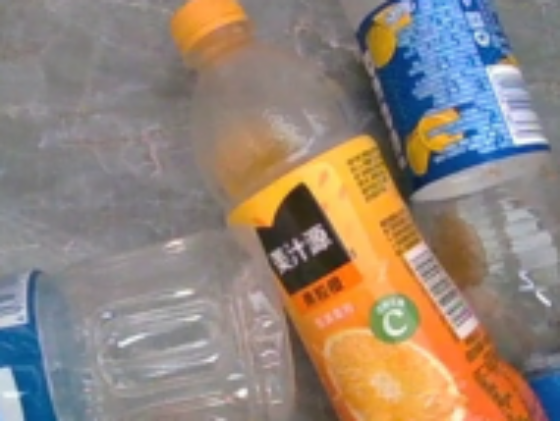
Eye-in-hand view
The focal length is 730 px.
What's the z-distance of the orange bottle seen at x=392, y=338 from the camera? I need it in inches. 9.7 inches
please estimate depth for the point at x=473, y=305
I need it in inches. 11.0 inches
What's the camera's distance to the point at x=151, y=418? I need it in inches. 8.6 inches
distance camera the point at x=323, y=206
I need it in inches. 9.9 inches
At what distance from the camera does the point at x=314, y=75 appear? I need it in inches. 10.7 inches
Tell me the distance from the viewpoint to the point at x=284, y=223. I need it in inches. 10.0 inches
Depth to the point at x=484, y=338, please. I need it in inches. 10.3 inches
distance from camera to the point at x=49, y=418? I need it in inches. 8.3 inches
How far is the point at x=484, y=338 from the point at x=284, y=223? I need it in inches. 3.1 inches
